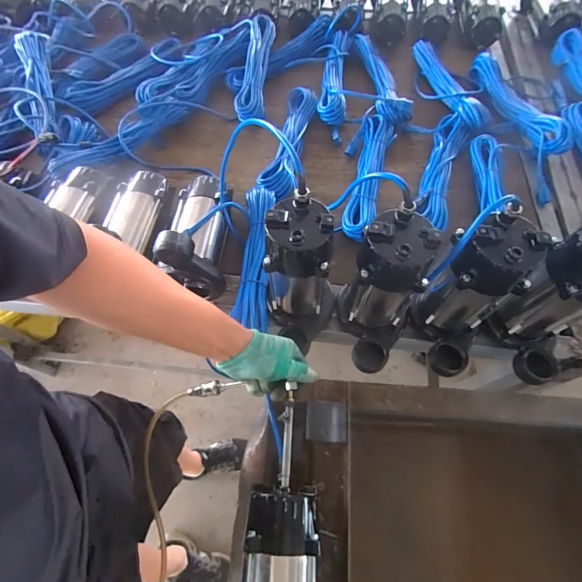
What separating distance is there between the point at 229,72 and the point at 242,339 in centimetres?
79.2

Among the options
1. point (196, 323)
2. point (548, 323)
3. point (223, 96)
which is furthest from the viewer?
point (223, 96)

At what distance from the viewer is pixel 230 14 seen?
0.96 meters

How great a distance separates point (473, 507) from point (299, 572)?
463mm

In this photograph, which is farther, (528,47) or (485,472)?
(528,47)

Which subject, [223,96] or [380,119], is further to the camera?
[223,96]

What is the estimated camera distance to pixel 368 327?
56.6 cm

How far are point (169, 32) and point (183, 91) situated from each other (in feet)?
1.05

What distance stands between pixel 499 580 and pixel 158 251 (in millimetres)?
774

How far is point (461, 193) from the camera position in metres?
0.79

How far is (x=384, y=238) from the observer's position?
1.336ft

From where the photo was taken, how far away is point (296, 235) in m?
0.41

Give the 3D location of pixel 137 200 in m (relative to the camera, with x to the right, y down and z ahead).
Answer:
(-0.292, -0.172, 0.642)

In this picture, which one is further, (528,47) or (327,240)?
(528,47)

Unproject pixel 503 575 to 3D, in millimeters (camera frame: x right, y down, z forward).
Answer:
(359, 481, 569)

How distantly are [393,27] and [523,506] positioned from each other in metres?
1.19

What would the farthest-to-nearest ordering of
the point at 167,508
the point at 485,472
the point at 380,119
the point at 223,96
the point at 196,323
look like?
the point at 167,508 > the point at 223,96 > the point at 380,119 > the point at 485,472 > the point at 196,323

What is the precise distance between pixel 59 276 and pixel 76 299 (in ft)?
0.15

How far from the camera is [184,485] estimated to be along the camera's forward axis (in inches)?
45.46

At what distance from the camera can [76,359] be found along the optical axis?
1.22 m

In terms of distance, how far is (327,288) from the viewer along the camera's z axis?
1.973 feet

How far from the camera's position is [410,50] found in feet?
3.09

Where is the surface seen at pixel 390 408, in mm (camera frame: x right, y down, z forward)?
(161, 190, 545)
